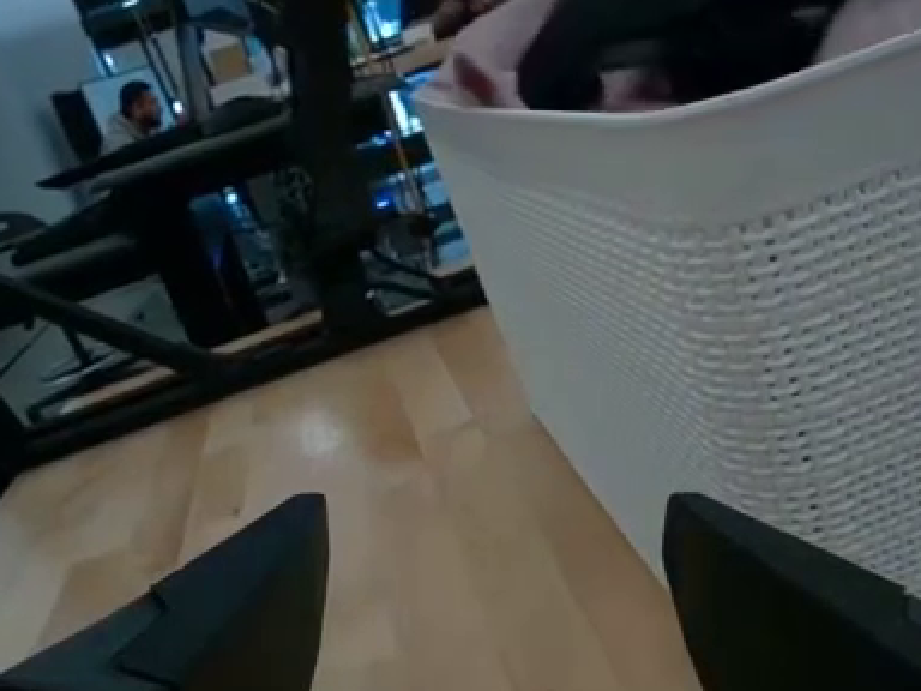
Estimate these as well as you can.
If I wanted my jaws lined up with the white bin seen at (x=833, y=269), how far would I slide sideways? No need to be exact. right 8 centimeters
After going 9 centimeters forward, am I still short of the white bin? no
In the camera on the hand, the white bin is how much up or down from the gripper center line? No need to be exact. up 2 centimeters
